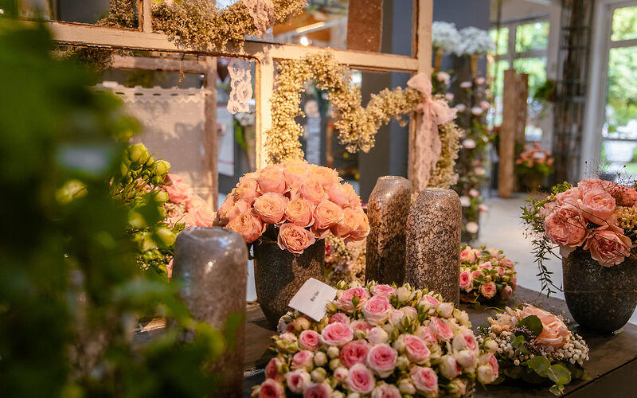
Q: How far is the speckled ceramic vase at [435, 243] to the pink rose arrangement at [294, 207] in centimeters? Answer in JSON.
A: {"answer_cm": 29}
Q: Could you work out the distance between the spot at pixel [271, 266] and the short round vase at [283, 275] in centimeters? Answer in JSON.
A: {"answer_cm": 3}
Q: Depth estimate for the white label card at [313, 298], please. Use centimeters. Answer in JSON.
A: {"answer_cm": 116}
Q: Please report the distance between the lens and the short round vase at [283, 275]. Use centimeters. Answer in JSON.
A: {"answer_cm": 128}
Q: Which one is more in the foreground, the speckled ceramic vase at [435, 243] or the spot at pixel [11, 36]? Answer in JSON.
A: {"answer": "spot at pixel [11, 36]"}
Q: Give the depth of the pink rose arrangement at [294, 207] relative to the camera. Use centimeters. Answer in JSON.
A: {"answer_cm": 124}
